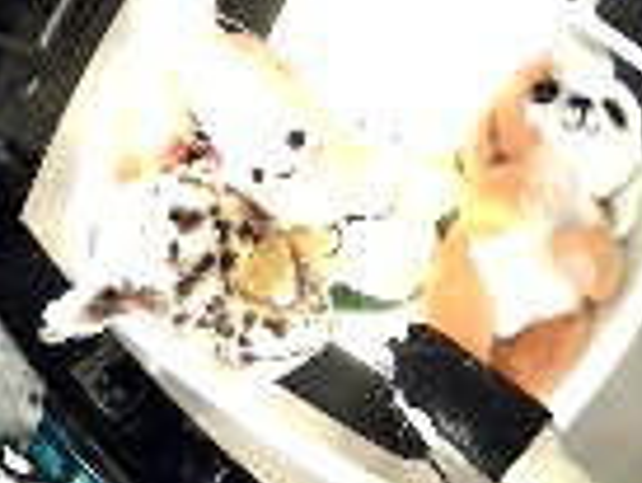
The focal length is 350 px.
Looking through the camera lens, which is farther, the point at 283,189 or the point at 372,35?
the point at 372,35

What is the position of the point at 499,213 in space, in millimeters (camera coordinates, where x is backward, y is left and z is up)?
(-167, -87, 14)

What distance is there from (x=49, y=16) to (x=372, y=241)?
1.772 metres

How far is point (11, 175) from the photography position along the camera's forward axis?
2.906 ft

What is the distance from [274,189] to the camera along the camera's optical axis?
6.50 inches

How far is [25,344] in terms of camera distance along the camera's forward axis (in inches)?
13.41

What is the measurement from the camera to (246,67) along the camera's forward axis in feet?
0.509

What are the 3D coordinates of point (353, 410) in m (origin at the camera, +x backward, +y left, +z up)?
(-0.227, -0.025, -0.114)

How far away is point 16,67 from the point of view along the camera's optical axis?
1175 millimetres

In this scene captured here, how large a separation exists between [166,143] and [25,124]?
164.2cm

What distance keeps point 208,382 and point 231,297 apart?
66mm

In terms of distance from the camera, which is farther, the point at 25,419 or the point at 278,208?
the point at 25,419

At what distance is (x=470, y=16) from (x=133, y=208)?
26.3cm

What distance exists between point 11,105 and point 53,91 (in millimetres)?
351

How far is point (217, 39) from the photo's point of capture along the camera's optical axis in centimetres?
15.8

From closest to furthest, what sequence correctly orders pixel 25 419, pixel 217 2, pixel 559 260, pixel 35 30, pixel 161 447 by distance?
pixel 559 260
pixel 217 2
pixel 25 419
pixel 161 447
pixel 35 30

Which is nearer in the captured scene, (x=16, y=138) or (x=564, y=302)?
(x=564, y=302)

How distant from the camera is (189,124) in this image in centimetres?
17.9

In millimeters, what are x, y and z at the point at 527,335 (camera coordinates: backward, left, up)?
(-164, -105, -45)

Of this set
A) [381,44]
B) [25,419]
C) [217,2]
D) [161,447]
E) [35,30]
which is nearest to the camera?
[217,2]

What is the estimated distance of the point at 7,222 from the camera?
0.926 metres

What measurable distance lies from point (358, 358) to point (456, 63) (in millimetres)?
233

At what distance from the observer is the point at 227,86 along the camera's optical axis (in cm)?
15.2
